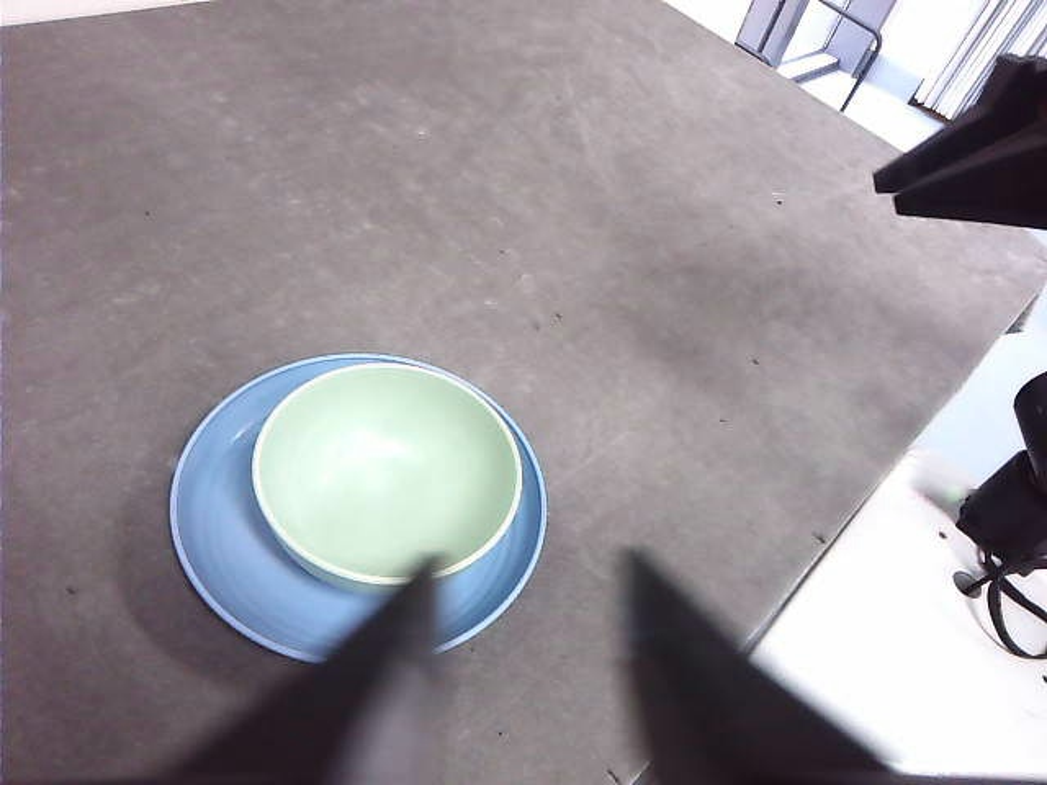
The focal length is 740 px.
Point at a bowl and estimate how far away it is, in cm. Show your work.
Pixel: (386, 470)
Opposite edges: (252, 478), (520, 468)
Apparent size = √((520 - 252)² + (478 - 468)²) = 268 px
Real size ≈ 14.5 cm
Distance from the camera = focal length · real size / apparent size = 740 · 14.5 / 268 = 40.0 cm
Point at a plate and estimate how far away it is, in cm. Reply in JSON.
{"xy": [241, 571], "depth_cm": 38.5}
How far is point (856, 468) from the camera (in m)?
0.549
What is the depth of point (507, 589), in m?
0.404
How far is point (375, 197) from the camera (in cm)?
62.6
